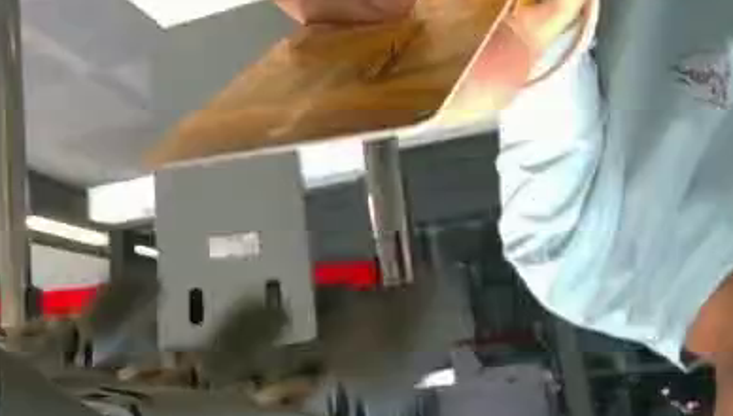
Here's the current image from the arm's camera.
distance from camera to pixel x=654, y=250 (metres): 0.730
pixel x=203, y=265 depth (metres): 1.085
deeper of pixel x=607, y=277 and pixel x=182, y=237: pixel x=182, y=237
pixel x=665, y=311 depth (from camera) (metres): 0.725
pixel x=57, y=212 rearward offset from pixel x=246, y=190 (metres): 2.501
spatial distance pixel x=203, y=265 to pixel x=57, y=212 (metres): 2.809
